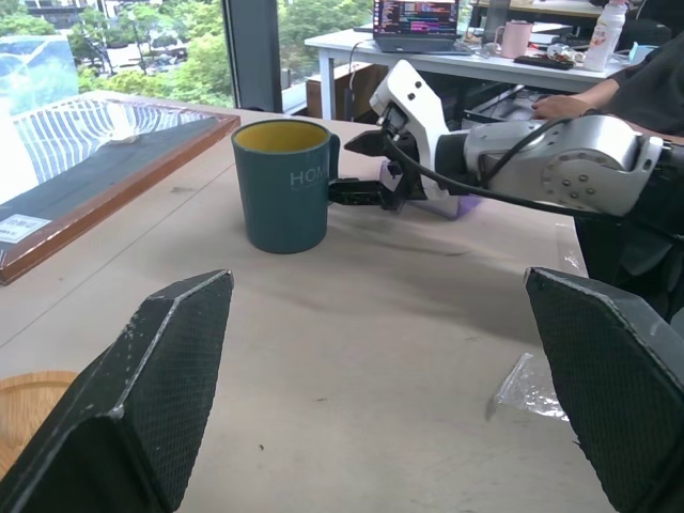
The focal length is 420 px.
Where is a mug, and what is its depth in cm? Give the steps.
Pixel: (291, 197)
Edges: (285, 120), (285, 252)
Size in the image = 252 − 120 = 132 px
Actual size ≈ 10.8 cm
Depth = focal length × actual size / size in the image = 420 × 10.8 / 132 = 34.4 cm
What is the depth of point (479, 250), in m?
0.36
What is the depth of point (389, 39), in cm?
120.9
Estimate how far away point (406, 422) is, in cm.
22.8
